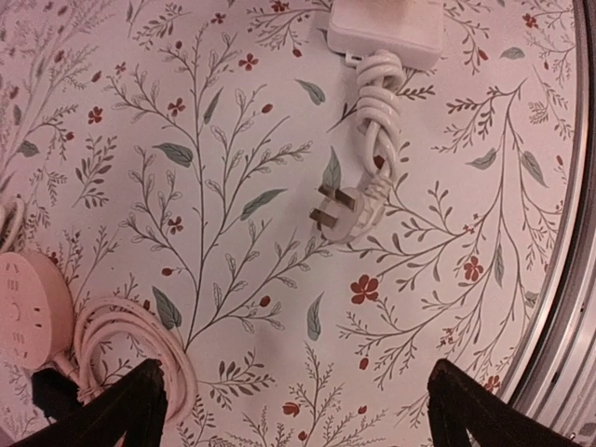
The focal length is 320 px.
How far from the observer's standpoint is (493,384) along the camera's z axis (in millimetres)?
183

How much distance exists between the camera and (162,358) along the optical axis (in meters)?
0.187

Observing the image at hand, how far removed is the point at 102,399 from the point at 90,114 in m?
0.241

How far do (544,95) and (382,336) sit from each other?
234 millimetres

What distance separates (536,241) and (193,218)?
24.9 cm

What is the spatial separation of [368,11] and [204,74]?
126 millimetres

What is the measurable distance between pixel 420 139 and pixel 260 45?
0.135 metres

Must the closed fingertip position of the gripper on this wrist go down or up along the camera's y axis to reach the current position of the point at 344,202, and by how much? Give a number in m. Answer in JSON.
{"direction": "up", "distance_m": 0.062}

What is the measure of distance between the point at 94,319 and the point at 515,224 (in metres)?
0.320

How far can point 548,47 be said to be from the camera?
0.196m

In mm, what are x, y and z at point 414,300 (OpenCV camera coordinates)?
(78, 53, 193)

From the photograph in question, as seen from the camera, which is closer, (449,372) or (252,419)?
(449,372)

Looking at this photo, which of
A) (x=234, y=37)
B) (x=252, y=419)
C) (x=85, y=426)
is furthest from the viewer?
(x=234, y=37)

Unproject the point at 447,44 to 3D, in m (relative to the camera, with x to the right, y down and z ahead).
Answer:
(0.119, -0.136, 0.202)

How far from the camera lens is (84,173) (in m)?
0.217

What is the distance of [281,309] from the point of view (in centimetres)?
19.9

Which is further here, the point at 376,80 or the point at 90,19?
the point at 90,19

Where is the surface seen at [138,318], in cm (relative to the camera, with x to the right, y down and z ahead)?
(-11.2, 7.1, 20.1)

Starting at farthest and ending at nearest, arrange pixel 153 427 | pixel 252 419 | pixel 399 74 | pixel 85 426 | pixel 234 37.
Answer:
pixel 234 37, pixel 252 419, pixel 399 74, pixel 153 427, pixel 85 426

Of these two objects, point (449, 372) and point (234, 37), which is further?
point (234, 37)

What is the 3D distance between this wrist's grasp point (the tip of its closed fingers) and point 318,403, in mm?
125

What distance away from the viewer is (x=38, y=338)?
0.596ft

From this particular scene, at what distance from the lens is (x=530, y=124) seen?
0.635ft

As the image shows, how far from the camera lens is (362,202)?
17.3cm

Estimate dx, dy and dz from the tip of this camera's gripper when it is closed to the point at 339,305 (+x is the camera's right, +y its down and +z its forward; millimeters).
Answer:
(28, 3, 104)

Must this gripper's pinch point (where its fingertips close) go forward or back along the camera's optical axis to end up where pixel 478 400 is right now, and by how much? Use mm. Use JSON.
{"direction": "back", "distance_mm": 28}

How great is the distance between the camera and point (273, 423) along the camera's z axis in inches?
7.62
